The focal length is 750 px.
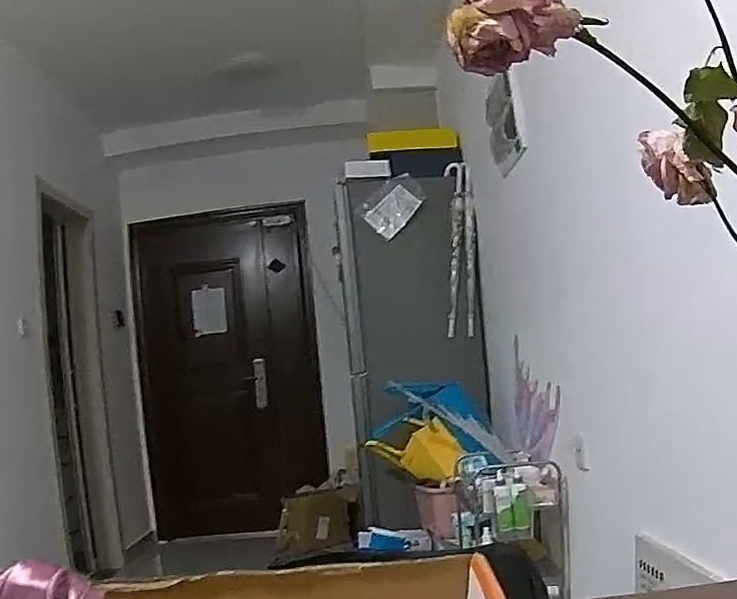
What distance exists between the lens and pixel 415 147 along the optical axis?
3253 mm

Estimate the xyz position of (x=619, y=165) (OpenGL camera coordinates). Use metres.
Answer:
(0.503, 0.292, -1.455)

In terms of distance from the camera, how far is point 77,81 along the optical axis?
379.5cm

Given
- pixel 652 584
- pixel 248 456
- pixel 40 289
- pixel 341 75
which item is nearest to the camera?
pixel 652 584

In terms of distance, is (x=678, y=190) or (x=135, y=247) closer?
(x=678, y=190)

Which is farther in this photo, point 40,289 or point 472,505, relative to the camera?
point 40,289

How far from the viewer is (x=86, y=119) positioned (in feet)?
14.090

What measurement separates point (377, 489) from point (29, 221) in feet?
6.730

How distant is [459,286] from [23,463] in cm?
200.0

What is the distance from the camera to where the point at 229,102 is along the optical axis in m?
4.501

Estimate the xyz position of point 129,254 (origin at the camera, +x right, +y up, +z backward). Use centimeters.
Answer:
(-158.1, 34.8, -485.7)

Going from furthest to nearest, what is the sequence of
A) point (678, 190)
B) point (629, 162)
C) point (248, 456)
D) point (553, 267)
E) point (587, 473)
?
1. point (248, 456)
2. point (553, 267)
3. point (587, 473)
4. point (629, 162)
5. point (678, 190)

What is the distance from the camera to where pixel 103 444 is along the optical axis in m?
3.858

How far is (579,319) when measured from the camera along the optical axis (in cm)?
180.5

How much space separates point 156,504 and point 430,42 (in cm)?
330.5

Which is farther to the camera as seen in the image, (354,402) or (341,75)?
(341,75)

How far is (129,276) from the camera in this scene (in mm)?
4834

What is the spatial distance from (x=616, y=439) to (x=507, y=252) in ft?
3.637

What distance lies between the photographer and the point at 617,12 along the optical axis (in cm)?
134.4

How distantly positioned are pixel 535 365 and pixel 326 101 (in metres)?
2.928

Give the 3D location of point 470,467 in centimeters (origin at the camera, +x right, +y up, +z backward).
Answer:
(32.1, -52.0, -229.2)

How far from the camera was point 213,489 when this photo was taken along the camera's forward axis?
4.678 meters

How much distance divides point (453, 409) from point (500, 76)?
1152 mm
